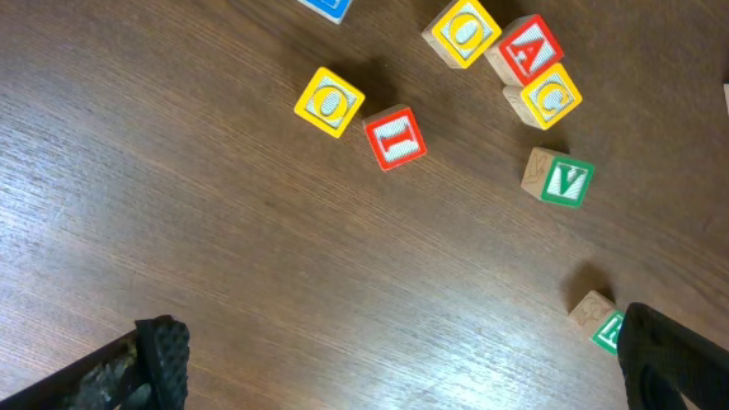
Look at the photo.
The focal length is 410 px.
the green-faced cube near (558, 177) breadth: 4.0 centimeters
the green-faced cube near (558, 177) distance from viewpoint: 26.3 centimeters
